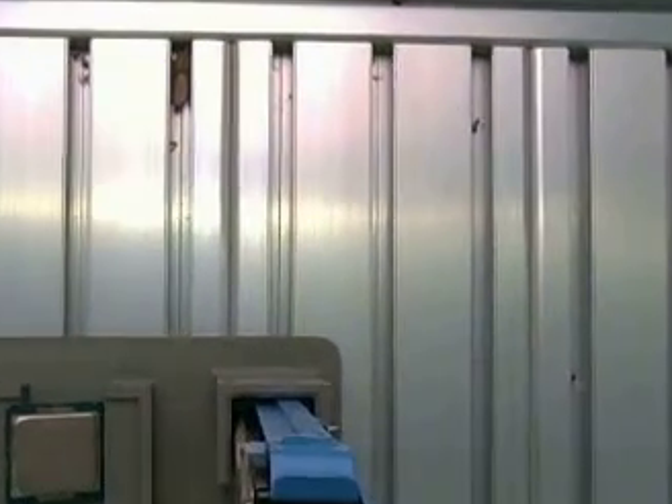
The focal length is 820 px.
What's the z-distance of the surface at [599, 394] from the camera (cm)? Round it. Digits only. 33
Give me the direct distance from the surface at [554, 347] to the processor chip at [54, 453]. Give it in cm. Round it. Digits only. 20
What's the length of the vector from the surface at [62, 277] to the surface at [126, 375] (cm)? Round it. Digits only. 5
